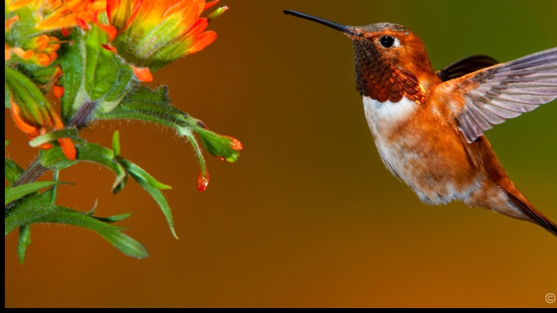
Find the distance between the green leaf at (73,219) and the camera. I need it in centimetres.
20.1 cm
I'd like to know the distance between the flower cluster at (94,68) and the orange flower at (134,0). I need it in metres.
0.014 m
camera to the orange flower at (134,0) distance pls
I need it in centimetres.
18.9 cm
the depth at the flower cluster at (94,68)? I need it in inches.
7.4 in
